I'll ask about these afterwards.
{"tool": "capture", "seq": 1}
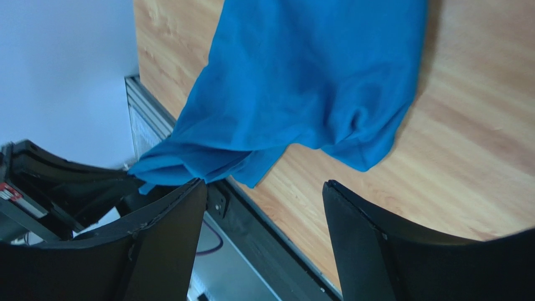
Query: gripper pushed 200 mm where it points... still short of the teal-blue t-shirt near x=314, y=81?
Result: No
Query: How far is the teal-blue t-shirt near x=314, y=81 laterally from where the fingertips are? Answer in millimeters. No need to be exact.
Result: Right by 47 mm
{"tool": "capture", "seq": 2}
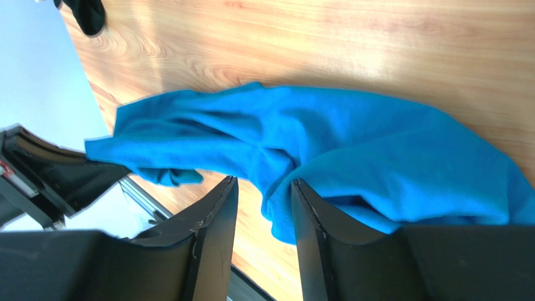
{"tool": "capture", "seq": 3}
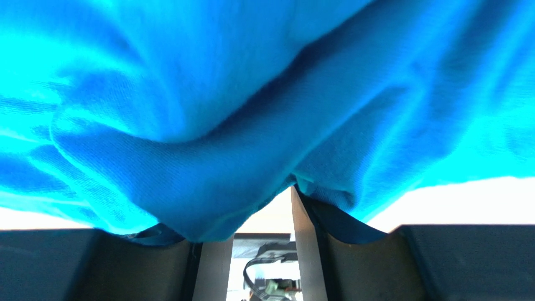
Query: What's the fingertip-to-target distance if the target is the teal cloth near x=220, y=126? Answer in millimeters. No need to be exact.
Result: 68 mm
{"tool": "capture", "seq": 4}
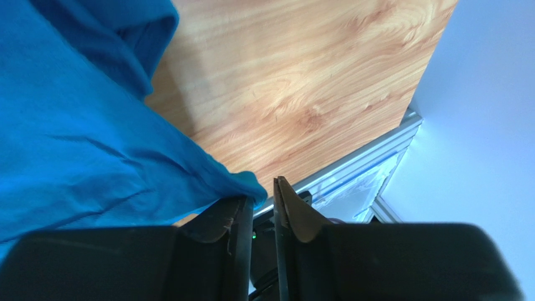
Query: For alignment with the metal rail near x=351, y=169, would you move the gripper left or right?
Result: Right
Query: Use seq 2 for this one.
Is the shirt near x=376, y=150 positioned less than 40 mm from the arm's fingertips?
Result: No
